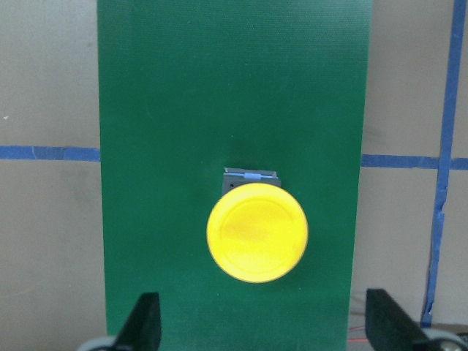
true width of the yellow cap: 47 millimetres
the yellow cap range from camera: 153 millimetres
